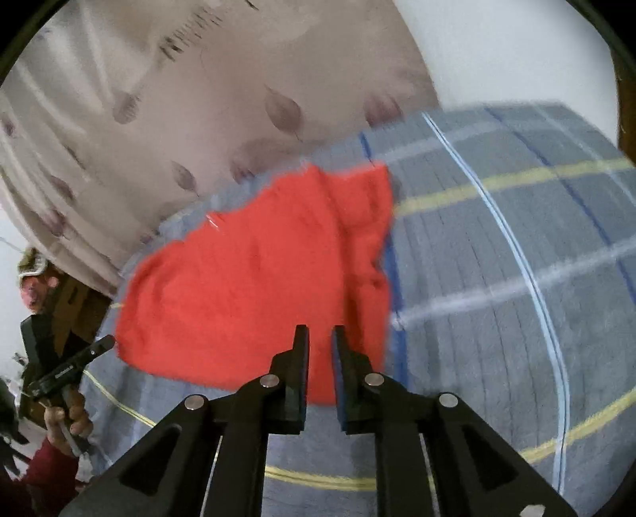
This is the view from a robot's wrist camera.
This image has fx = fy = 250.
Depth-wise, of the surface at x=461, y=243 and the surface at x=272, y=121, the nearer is the surface at x=461, y=243.
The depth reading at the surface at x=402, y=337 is 0.150 metres.
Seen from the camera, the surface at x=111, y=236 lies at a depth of 0.586 metres.
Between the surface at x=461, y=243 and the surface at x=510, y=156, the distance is 0.146 metres.
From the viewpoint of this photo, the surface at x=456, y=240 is 0.171 metres away.
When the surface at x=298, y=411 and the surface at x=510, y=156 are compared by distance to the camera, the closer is the surface at x=298, y=411.
